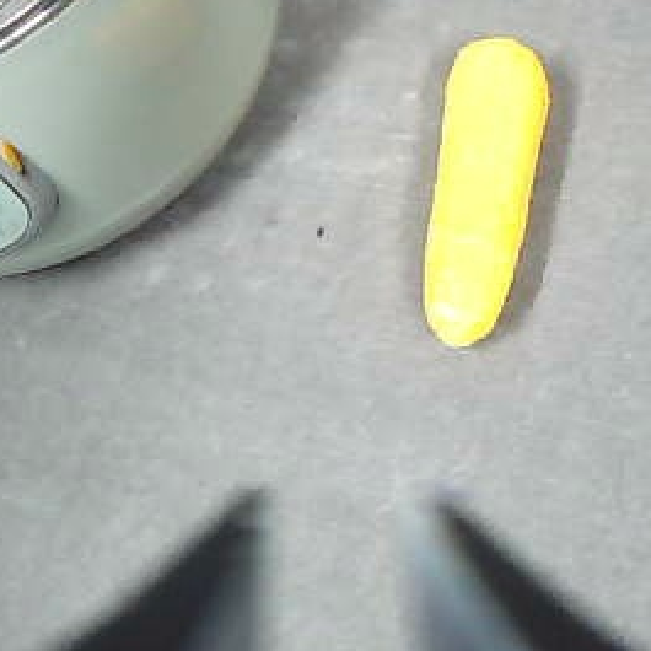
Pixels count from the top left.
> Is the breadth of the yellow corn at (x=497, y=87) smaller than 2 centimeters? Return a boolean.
false
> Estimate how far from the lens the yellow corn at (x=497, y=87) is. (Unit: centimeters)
approx. 43 centimeters
